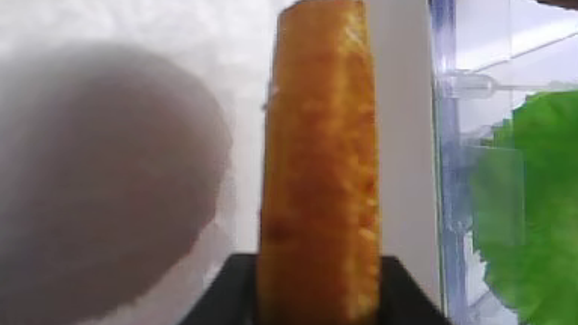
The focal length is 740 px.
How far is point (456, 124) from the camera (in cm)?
30.2
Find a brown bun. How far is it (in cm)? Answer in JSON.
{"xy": [318, 264], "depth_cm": 9.8}
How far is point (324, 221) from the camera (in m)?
0.099
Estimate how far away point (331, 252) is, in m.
0.098
